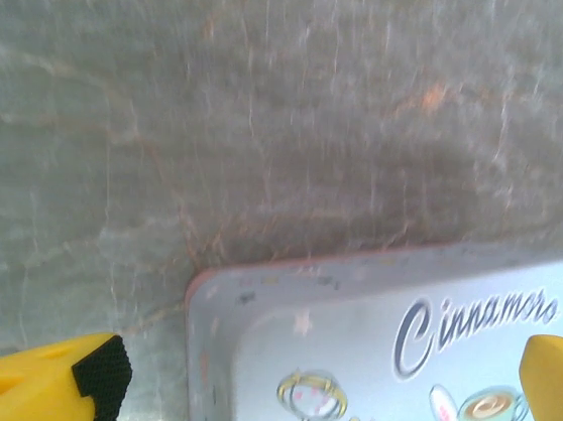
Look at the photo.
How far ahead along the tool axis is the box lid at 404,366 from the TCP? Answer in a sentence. In the pointing direction, the distance still to close between the jaws and the box lid at 404,366 is 1.8 centimeters.
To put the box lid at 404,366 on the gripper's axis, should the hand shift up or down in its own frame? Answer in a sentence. To aim directly at the box lid at 404,366, the end effector must shift, in its own frame, down.
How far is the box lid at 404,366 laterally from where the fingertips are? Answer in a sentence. The left/right displacement of the box lid at 404,366 relative to the tool tip is 2.5 centimeters right.
